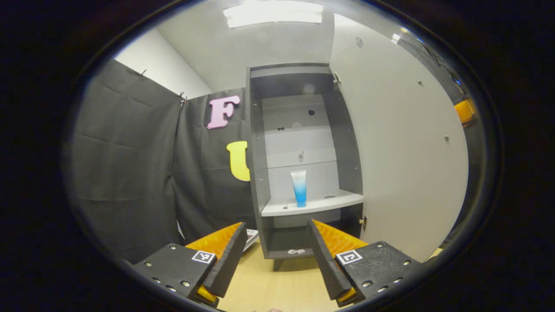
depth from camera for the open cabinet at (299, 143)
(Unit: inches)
29.3 in
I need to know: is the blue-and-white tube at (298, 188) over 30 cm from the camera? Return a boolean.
true
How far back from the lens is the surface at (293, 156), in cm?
73.5 cm
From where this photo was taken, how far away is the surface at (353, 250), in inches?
2.6 in
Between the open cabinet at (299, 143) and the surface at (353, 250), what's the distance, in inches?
27.6 in
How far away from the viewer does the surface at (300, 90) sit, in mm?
706 mm
